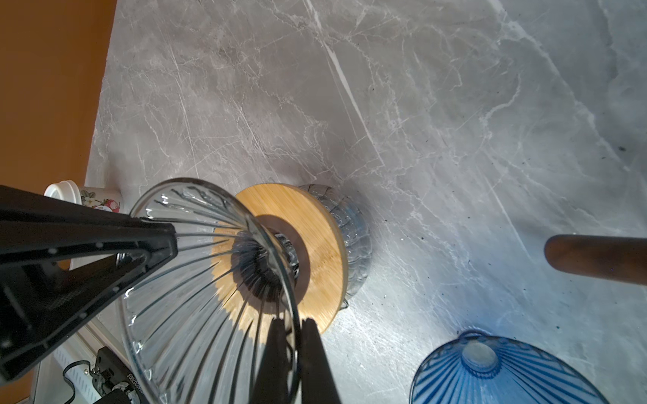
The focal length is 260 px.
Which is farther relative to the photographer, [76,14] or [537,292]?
[76,14]

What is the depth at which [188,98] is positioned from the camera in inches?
12.93

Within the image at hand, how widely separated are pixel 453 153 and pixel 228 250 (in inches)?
7.60

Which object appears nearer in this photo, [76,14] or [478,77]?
[478,77]

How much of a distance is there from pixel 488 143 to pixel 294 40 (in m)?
0.21

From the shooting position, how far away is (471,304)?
224mm

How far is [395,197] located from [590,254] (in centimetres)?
12.1

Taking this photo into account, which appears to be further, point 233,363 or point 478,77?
point 478,77

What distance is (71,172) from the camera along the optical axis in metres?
0.44

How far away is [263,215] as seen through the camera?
6.43 inches

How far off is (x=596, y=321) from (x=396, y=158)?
0.17m

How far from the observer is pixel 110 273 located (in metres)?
0.12

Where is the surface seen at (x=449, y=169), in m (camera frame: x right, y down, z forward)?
(0.105, -0.027, 0.225)

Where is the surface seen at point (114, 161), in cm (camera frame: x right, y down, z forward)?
(-34.8, -6.3, 39.1)

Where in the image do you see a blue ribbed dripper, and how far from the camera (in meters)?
(504,379), 0.207 meters

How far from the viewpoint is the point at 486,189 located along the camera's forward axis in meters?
0.22

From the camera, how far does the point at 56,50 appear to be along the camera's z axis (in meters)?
0.37

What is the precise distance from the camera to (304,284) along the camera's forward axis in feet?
0.51
